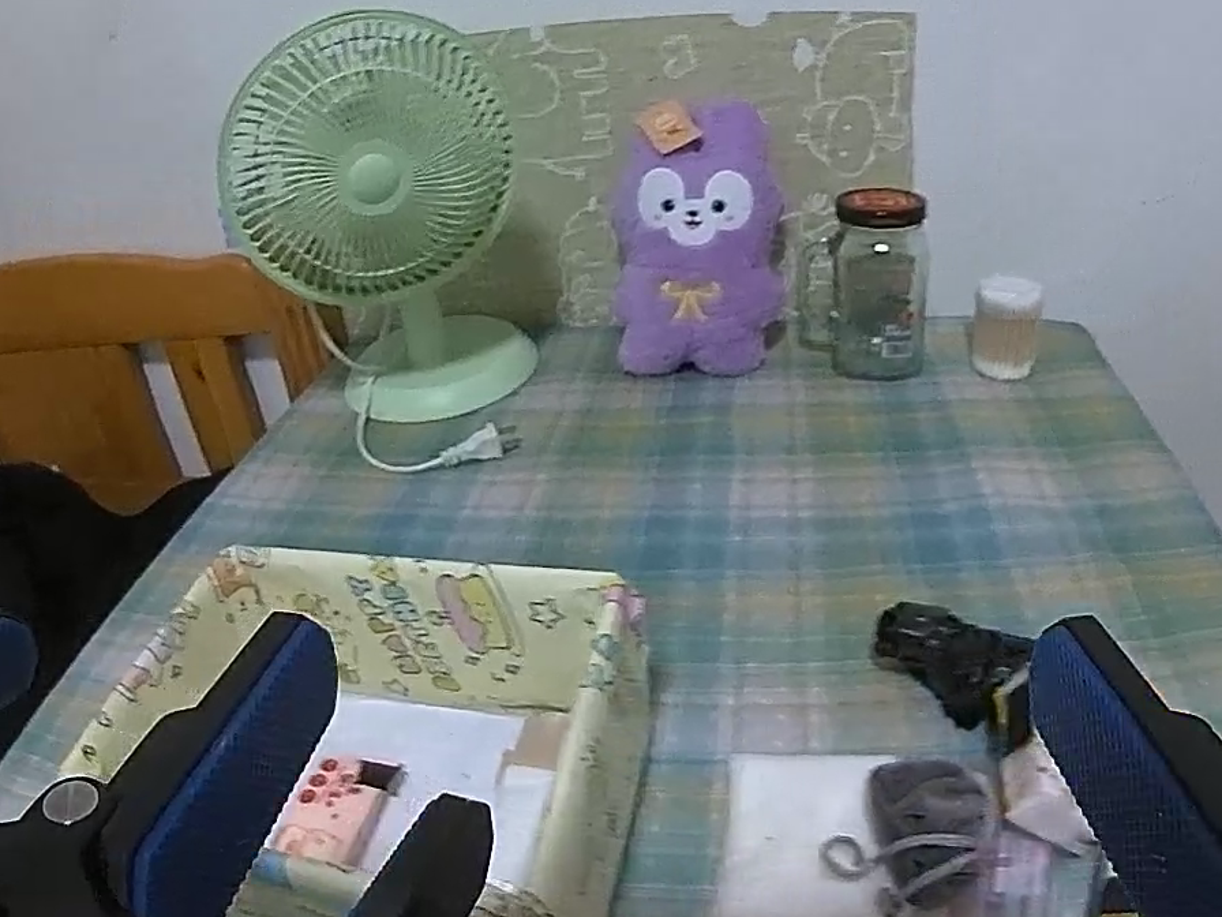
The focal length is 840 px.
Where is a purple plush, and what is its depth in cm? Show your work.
Pixel: (694, 262)
Opposite edges: (694, 114), (698, 372)
Size in the image = sqrt((698 - 694)**2 + (372 - 114)**2) = 258 px
True size ~ 21.3 cm
Depth = focal length * true size / size in the image = 840 * 21.3 / 258 = 69.3 cm
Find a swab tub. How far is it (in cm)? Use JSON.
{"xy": [1008, 330], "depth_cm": 63.1}
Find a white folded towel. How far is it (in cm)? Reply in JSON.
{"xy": [797, 861], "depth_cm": 27.8}
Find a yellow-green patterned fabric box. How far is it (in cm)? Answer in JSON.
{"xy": [607, 755], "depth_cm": 28.0}
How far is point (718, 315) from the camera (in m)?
0.661
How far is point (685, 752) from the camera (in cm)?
36.0
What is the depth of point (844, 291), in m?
0.646
